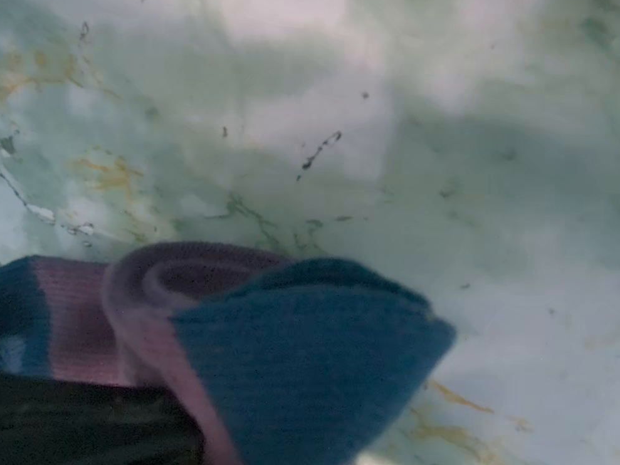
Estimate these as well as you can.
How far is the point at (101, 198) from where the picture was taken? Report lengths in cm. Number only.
12.0
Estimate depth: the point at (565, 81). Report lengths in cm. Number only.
9.7
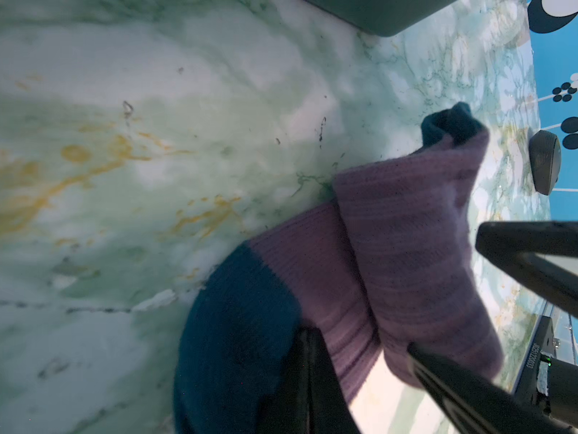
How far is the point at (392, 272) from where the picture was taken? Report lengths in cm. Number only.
8.9
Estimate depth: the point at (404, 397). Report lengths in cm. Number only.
14.6
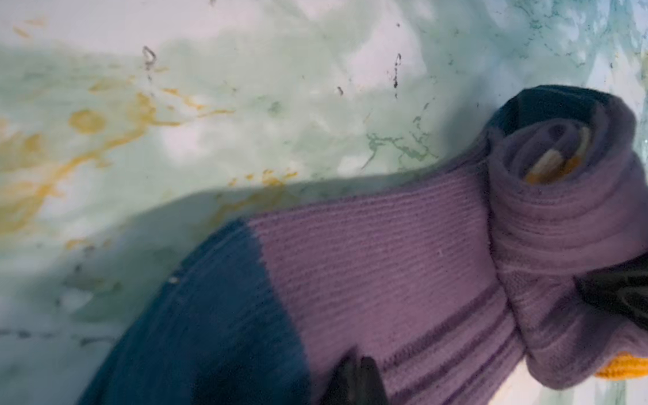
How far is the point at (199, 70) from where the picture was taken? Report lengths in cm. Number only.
8.7
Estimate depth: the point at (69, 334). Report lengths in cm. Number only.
7.4
